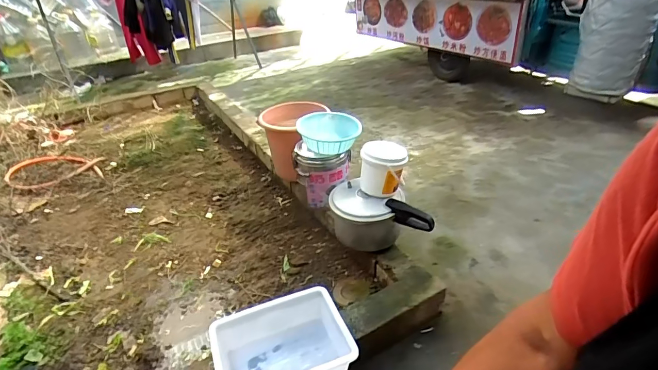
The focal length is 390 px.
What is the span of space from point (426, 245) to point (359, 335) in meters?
0.668

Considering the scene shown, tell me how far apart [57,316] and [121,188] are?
95.7 cm

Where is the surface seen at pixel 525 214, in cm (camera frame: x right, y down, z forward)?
(98.6, 14.9, 193.9)

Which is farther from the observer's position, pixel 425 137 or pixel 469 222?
pixel 425 137

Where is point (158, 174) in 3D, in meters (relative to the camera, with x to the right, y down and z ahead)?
(-1.081, -0.067, 2.448)

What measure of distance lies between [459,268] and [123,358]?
1.316 m

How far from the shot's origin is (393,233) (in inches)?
64.38

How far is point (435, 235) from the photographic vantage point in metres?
1.795

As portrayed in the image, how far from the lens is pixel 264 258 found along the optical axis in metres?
1.725

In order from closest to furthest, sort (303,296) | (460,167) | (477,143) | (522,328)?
(522,328) → (303,296) → (460,167) → (477,143)

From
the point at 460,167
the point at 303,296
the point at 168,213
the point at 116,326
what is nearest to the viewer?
the point at 303,296

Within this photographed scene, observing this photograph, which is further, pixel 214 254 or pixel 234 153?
pixel 234 153

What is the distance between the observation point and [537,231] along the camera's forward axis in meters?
1.805

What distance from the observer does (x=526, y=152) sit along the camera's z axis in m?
2.492

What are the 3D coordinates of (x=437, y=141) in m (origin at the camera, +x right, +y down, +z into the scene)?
(0.763, -0.304, 2.728)

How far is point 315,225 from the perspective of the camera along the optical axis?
190.4cm

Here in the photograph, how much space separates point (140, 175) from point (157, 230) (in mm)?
615

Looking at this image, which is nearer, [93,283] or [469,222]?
[93,283]

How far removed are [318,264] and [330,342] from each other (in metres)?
0.531

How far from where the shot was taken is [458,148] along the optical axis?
2.611 meters

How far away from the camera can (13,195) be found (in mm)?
2211

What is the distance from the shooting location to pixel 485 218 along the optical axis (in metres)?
1.943

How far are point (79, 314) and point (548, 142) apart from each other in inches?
108.85
